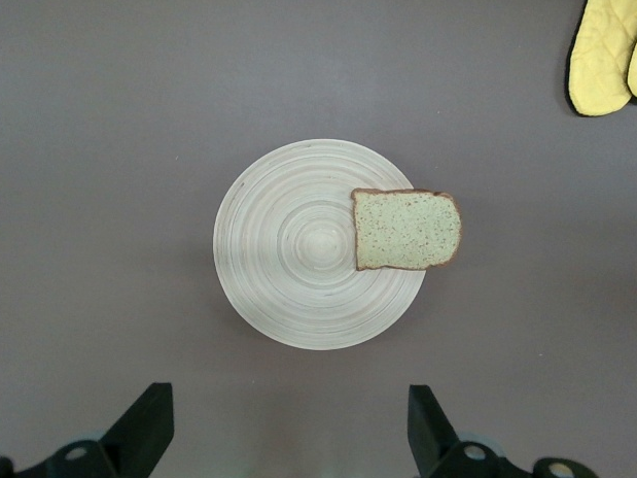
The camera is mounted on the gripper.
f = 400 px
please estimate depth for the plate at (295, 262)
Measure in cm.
58.4 cm
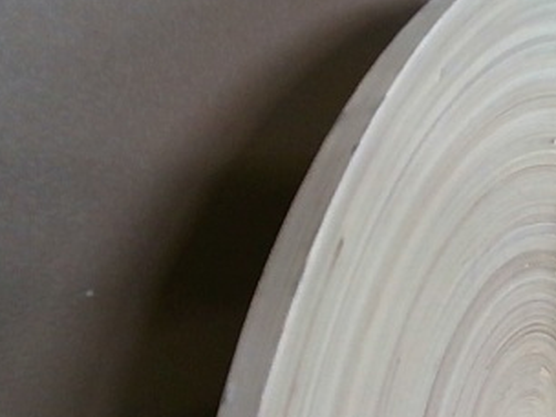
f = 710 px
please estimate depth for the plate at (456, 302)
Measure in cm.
17.5 cm
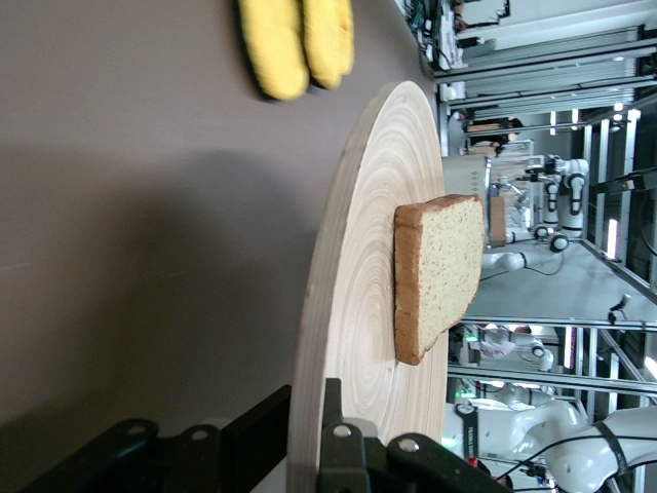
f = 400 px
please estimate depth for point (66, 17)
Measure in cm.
16.1 cm
